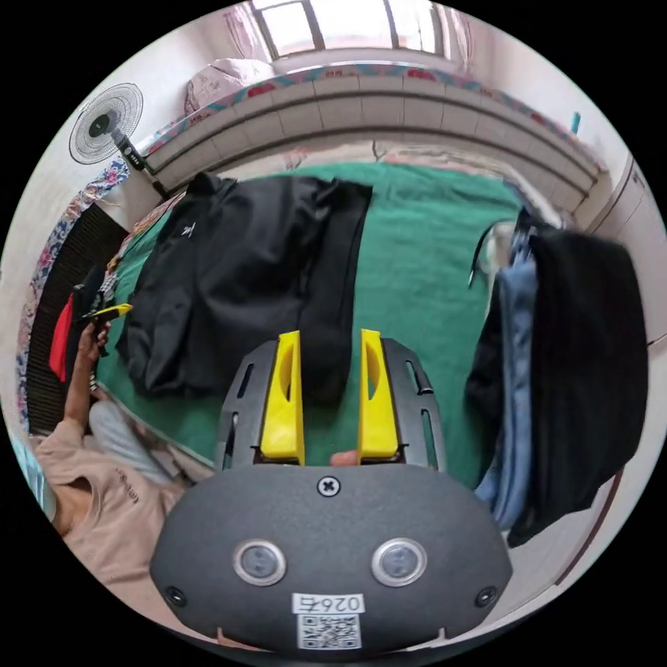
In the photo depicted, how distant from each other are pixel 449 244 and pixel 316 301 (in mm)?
354

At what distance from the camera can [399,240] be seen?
416 mm

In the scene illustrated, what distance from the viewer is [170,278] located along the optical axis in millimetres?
544

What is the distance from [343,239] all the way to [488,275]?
35.6 centimetres

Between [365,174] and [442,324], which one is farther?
[365,174]

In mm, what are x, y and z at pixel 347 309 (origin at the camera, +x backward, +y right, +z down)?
(-385, 31, -59)

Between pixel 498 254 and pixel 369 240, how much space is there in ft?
1.03

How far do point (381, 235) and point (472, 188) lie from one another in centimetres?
42.3

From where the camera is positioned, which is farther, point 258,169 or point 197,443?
point 258,169

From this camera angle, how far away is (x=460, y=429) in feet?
0.97

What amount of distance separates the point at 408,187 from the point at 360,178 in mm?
158

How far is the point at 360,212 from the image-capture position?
17.85 inches

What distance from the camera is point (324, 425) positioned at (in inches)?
13.40

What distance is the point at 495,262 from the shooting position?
0.33 m

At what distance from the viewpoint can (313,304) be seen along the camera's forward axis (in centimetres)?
39.6

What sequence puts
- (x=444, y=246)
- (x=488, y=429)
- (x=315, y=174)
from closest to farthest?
(x=488, y=429) → (x=444, y=246) → (x=315, y=174)

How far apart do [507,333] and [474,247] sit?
27.1 centimetres

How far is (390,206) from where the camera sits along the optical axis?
0.46 m

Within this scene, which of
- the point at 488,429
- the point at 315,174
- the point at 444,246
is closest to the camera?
the point at 488,429

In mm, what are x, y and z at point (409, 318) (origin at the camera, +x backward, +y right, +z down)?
(-363, 152, -40)

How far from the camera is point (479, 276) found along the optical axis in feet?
1.18

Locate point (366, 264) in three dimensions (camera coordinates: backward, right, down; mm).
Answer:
(-411, 76, -166)
